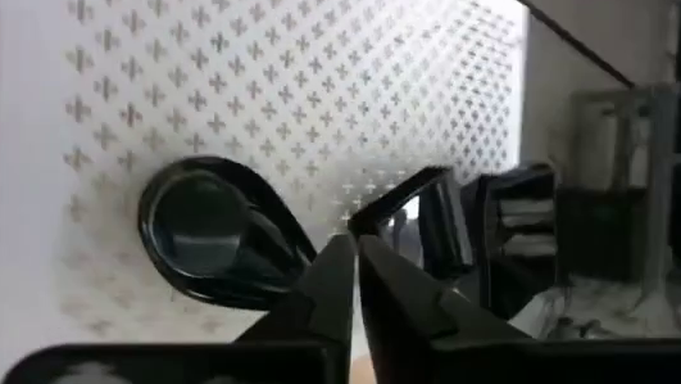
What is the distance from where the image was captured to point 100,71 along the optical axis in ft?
0.439

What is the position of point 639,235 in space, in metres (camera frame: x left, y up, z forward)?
(-1.628, -0.238, 2.325)

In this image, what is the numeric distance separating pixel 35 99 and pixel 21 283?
0.056 metres

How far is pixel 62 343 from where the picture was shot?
135 millimetres

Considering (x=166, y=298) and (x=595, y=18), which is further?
(x=595, y=18)

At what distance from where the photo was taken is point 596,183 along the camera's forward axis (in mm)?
2855

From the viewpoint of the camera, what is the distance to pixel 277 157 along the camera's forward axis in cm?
18.2

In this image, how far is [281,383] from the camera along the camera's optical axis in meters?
0.034

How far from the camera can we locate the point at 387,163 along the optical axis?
229mm

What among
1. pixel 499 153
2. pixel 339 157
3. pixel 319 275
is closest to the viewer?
pixel 319 275

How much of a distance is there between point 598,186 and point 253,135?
10.472ft

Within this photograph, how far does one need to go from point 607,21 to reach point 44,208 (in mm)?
3793

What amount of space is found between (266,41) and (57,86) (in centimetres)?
8.1

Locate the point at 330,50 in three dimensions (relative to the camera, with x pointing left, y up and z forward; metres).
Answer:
(0.005, 0.067, 0.198)

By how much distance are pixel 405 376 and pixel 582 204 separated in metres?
2.798

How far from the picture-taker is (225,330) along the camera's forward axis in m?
0.170

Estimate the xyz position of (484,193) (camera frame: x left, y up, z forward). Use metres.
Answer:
(-0.076, -0.001, 0.225)

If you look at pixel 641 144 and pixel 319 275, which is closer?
pixel 319 275

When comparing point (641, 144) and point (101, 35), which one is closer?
point (101, 35)

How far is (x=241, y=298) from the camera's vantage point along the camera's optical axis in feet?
0.513

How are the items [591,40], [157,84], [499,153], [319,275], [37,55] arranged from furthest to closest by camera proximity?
1. [591,40]
2. [499,153]
3. [157,84]
4. [37,55]
5. [319,275]

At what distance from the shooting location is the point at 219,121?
0.535ft

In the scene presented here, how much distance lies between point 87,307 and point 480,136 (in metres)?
0.248
